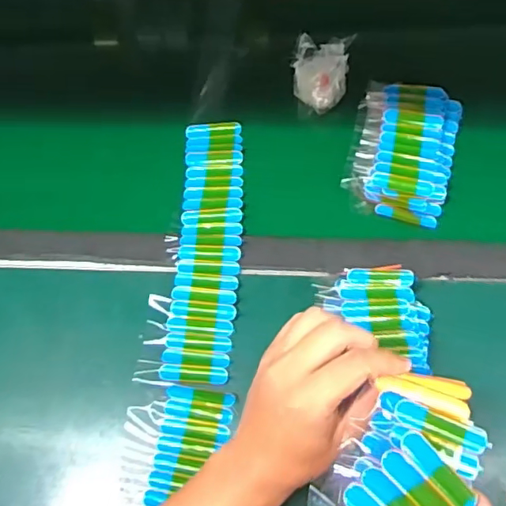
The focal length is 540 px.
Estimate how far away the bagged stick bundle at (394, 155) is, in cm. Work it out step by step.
Opposite edges: (418, 84), (387, 218)
Actual size ≈ 14.8 cm
Apparent size = √((418 − 387)² + (218 − 84)²) = 138 px
Distance = focal length × actual size ÷ apparent size = 540 × 14.8 ÷ 138 = 57.9 cm
